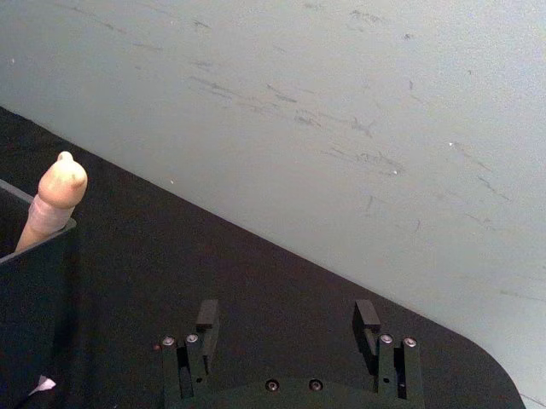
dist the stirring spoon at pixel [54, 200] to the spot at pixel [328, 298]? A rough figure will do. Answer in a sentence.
The distance of the stirring spoon at pixel [54, 200] from the spot at pixel [328, 298] is about 12in.
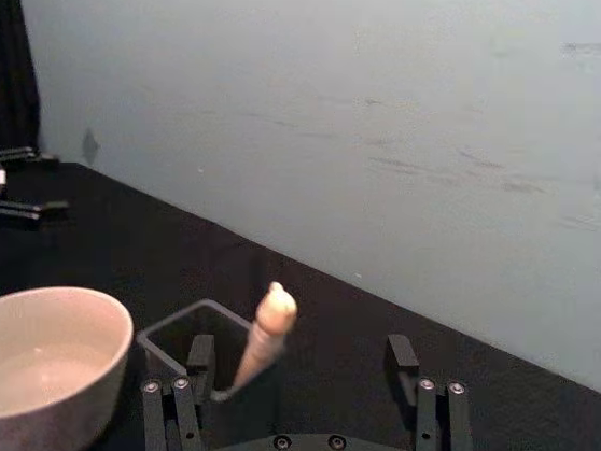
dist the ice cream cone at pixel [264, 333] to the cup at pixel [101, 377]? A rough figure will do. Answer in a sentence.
The distance of the ice cream cone at pixel [264, 333] from the cup at pixel [101, 377] is about 5in.
